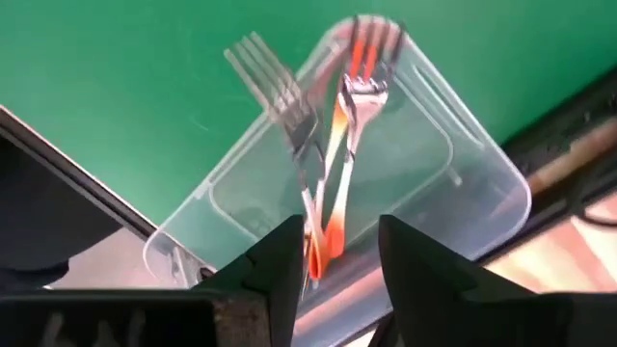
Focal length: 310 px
> Tell me the sideways distance I'd have to cover to line up with the fork at x=266, y=76.
Options: left by 44 mm | right by 44 mm
left by 44 mm
> From the tips of the fingers, how far forward along the approach axis is the fork at x=266, y=76?
Options: 60 mm | 40 mm | 135 mm | 90 mm
135 mm
> up/down in my cam frame to face the fork at x=266, y=76
Options: down | up
up
